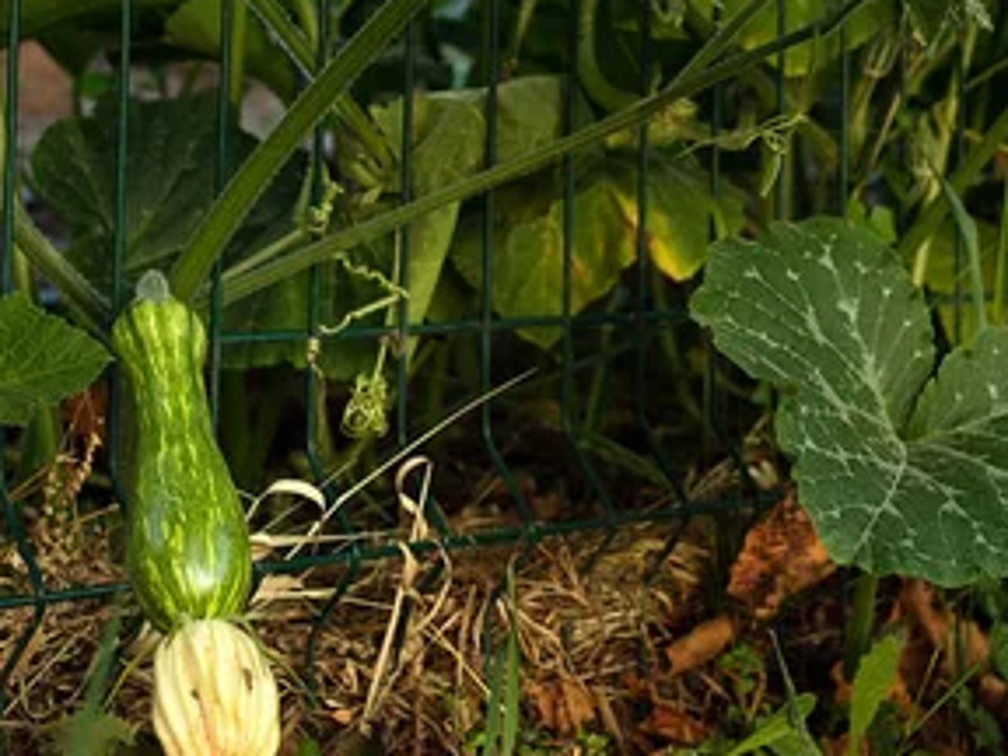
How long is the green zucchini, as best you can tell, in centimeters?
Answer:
14 cm
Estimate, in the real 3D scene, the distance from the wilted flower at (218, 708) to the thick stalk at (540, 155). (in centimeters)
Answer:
30 cm
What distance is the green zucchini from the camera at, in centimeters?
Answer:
117 cm
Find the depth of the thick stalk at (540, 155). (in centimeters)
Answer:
129 cm
